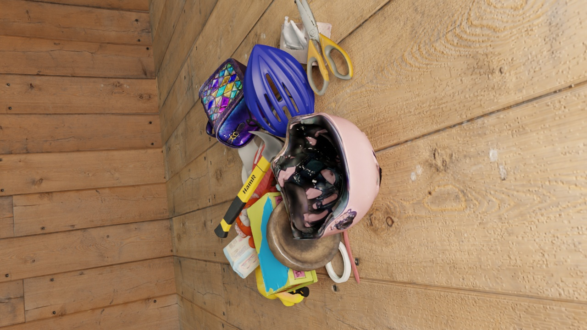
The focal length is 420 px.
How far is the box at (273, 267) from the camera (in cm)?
98.7
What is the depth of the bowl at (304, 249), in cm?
90.3
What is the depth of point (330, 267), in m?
0.926
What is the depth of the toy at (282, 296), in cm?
116.2
